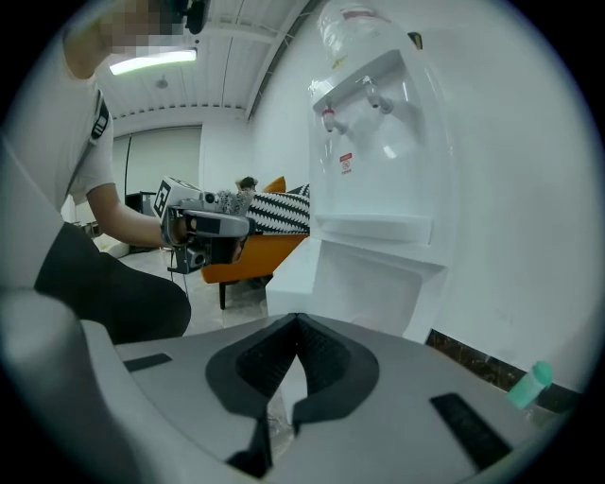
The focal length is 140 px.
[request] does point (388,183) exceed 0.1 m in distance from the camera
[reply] yes
